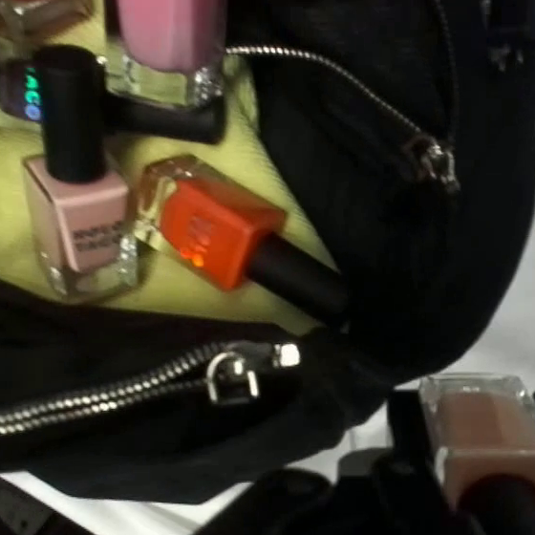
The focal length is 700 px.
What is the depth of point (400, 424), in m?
0.15
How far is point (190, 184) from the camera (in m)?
0.23
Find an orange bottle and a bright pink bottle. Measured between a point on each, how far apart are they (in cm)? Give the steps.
Orange bottle: pixel (221, 224), depth ≈ 22.5 cm
Bright pink bottle: pixel (171, 29), depth ≈ 20.0 cm
Offset across the image ≈ 5.3 cm
Depth offset = 22.5 − 20.0 = 2.5 cm
Total distance = √(offset across the image² + depth offset²) = √(5.3² + 2.5²) = 5.9 cm
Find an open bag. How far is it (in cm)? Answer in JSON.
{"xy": [445, 279], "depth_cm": 21.2}
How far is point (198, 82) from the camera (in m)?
0.21
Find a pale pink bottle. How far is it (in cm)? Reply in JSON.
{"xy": [86, 220], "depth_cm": 22.1}
